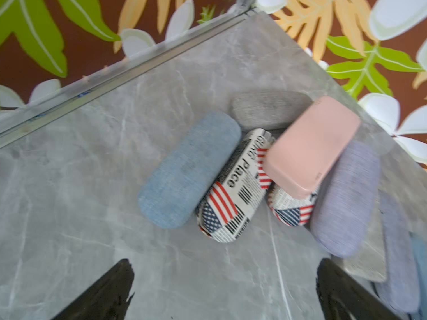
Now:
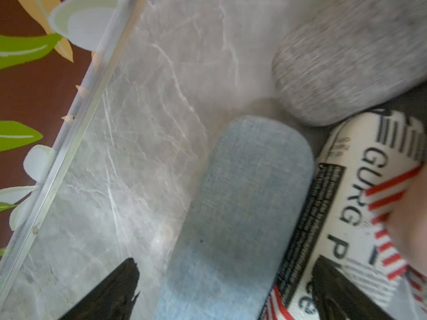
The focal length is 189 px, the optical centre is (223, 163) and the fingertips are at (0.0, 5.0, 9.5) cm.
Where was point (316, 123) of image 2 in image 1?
[243, 125]
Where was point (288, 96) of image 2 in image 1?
[235, 112]
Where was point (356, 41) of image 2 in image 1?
[259, 104]
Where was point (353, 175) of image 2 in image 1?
[253, 142]
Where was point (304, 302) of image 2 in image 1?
[230, 182]
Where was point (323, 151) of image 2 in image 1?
[244, 137]
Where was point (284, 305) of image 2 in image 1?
[220, 183]
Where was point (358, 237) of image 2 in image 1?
[252, 164]
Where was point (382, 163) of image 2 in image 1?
[262, 141]
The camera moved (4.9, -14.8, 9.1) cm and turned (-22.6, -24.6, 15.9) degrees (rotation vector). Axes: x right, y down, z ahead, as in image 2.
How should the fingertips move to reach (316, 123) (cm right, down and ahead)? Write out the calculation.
Same point in image 1: (243, 125)
Lens distortion: small
Without the rotation = (243, 125) rotated by (22.6, 24.6, -15.9) degrees = (320, 1)
Parallax in y = 1 − 123 = -122 px
Pixels from centre = 1 − 163 = -162 px
Depth = (focal length × move down − pixels from centre × move ahead) ÷ parallax = (189 × (-14.8) − (-162) × 9.1) ÷ (-122) = (-2797.2 − (-1474.2)) ÷ (-122) = -1323 ÷ (-122) = 10.8 cm
Right of the camera ≈ 5.4 cm
Down from the camera ≈ -2.1 cm
From the fingertips = (right, down, depth) − fingertips = (5.4, -2.1, 10.8) − (0.0, 5.0, 9.5) = (5.4, -7.1, 1.3) cm
Between the fingers? no
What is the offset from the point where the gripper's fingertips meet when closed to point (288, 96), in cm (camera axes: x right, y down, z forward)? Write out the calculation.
Same point in image 1: (235, 112)
Lens distortion: small
Without the rotation = (235, 112) rotated by (22.6, 24.6, -15.9) degrees = (304, -14)
Parallax in y = -14 − 96 = -110 px
Pixels from centre = -14 − 163 = -177 px
Depth = (focal length × move down − pixels from centre × move ahead) ÷ parallax = (189 × (-14.8) − (-177) × 9.1) ÷ (-110) = (-2797.2 − (-1610.7)) ÷ (-110) = -1186.5 ÷ (-110) = 10.8 cm
Right of the camera ≈ 3.7 cm
Down from the camera ≈ -3.6 cm
From the fingertips = (right, down, depth) − fingertips = (3.7, -3.6, 10.8) − (0.0, 5.0, 9.5) = (3.7, -8.6, 1.3) cm
Between the fingers? no
